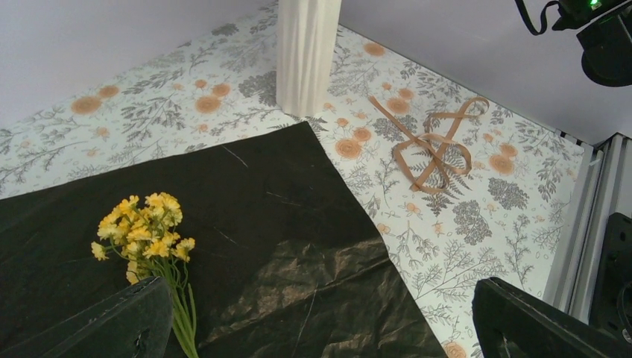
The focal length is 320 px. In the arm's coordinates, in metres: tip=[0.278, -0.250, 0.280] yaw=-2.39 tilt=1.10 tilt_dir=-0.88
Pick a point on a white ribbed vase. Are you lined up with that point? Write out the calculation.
White ribbed vase: pixel (308, 16)
Spot straight below the gripper: below the image
Offset right in the image ≈ -0.005 m
Offset up in the image ≈ 0.376 m
Image right, in the arm's axes = (cos(yaw), sin(yaw)) = (cos(-2.39), sin(-2.39)) = (-0.731, -0.683)
Image up, in the arm's axes = (-sin(yaw), cos(yaw)) = (0.683, -0.731)
Move = offset right × image right + offset up × image up = -0.005 × (-0.731, -0.683) + 0.376 × (0.683, -0.731) = (0.260, -0.271) m
Target = tip + move = (0.278, -0.250) + (0.260, -0.271) = (0.538, -0.521) m
Distance to move = √(0.260² + (-0.271)²) = 0.376 m
Lined up (within 0.02 m)? 0.376 ≥ 0.02, so no
